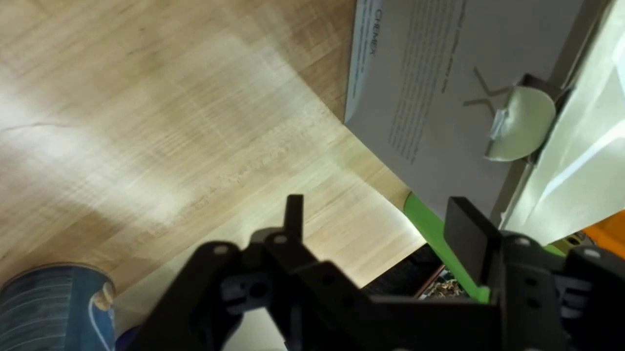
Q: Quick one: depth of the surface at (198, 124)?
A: roughly 24.4 centimetres
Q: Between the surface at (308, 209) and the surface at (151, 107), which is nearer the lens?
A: the surface at (151, 107)
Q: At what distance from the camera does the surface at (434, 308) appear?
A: roughly 9.2 centimetres
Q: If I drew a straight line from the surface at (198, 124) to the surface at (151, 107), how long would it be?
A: roughly 3.1 centimetres
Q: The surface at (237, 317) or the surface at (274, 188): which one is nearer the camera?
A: the surface at (237, 317)
